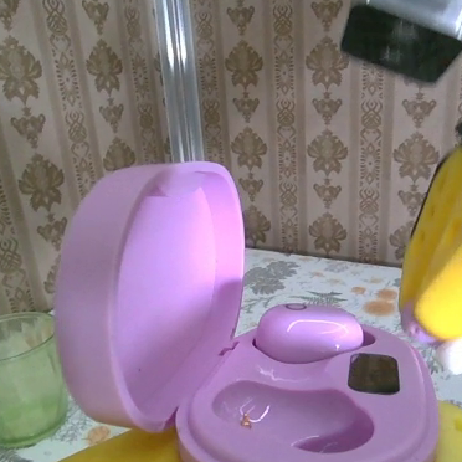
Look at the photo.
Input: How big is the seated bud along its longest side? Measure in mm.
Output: 21
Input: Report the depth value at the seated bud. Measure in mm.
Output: 90
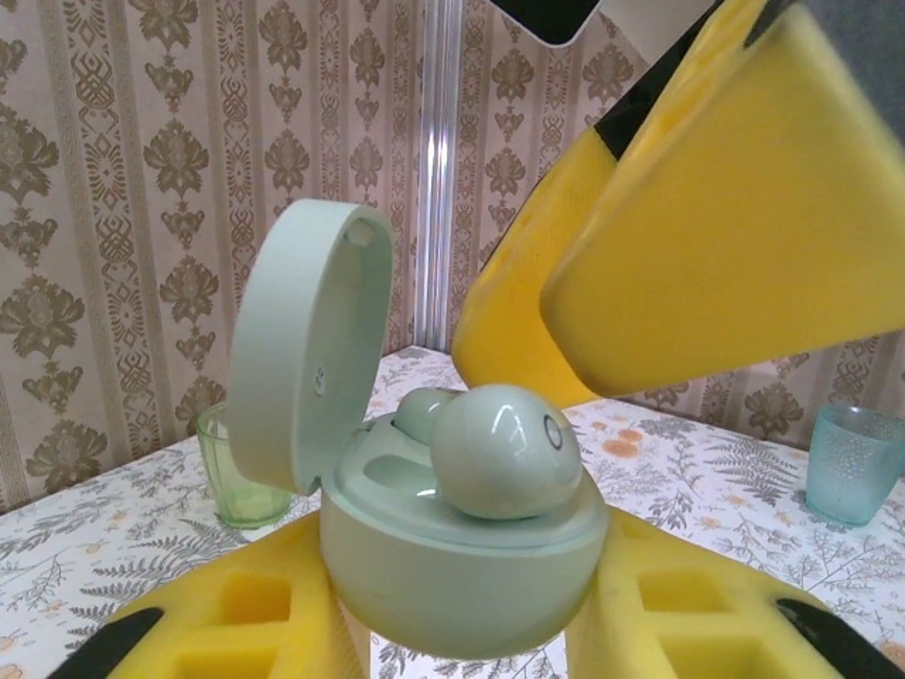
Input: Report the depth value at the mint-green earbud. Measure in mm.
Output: 63
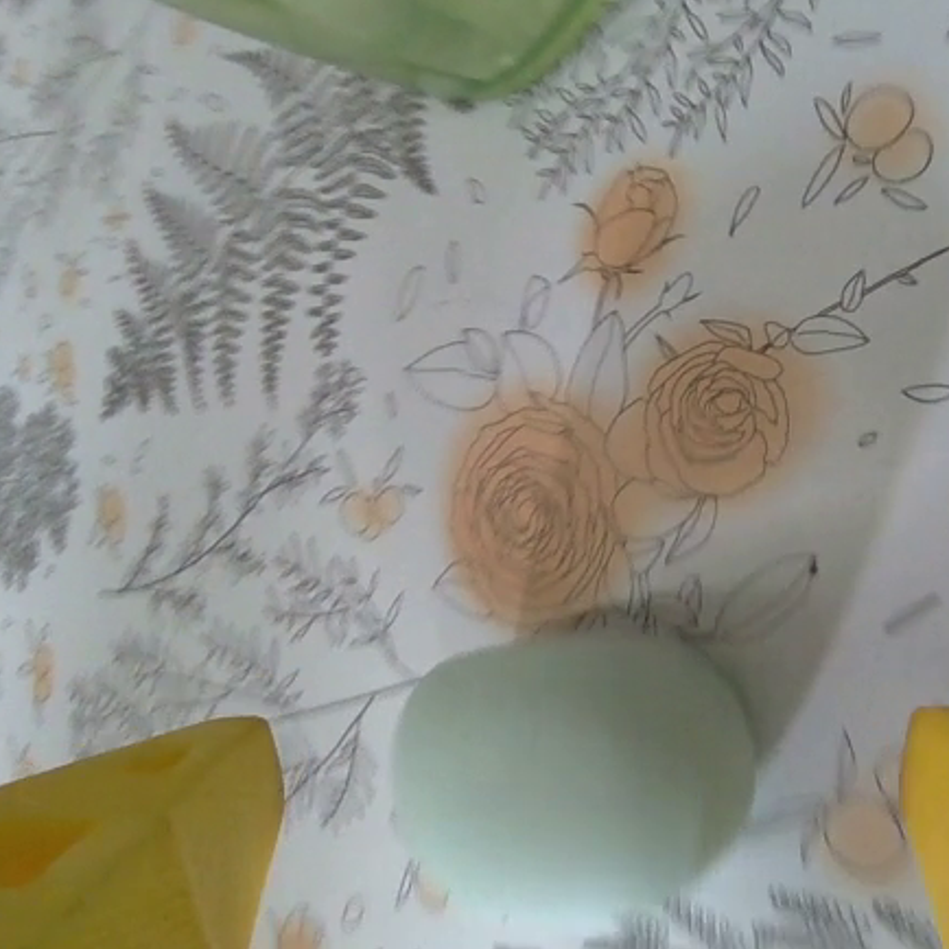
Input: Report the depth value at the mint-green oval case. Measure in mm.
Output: 122
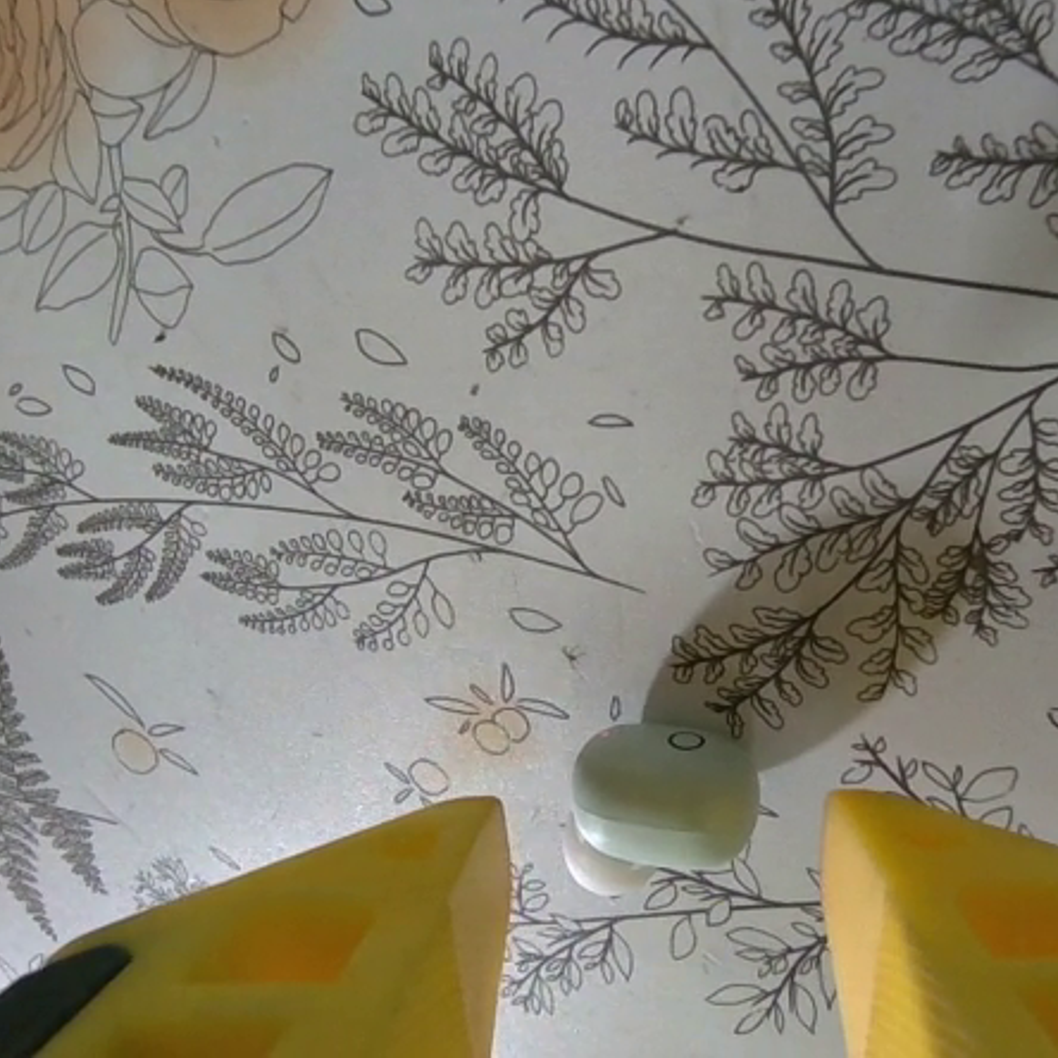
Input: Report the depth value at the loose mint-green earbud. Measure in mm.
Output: 101
